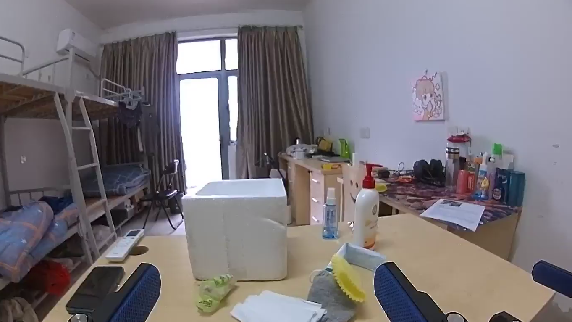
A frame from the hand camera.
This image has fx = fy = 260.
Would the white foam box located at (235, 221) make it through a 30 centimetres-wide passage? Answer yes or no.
Yes

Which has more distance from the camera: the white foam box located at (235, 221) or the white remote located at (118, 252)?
white remote

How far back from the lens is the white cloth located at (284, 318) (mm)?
323

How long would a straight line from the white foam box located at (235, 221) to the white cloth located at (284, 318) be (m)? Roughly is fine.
0.18

